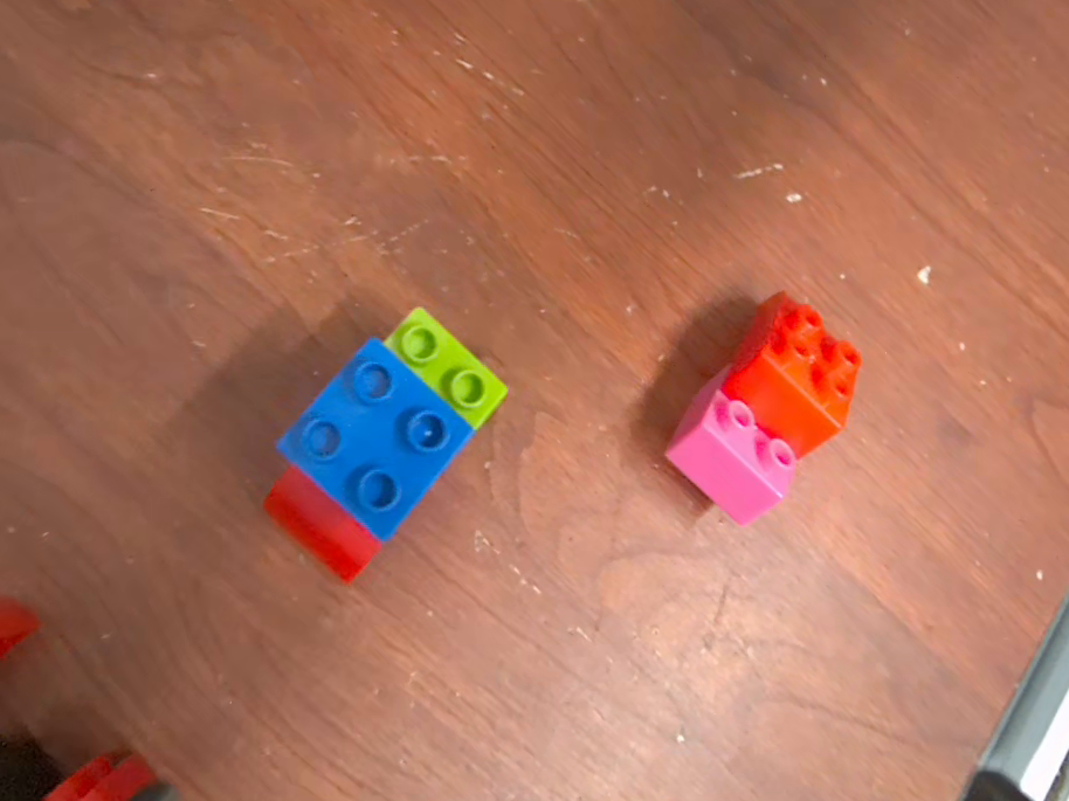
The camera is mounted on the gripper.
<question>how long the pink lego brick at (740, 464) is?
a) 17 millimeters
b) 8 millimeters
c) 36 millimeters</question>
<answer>c</answer>
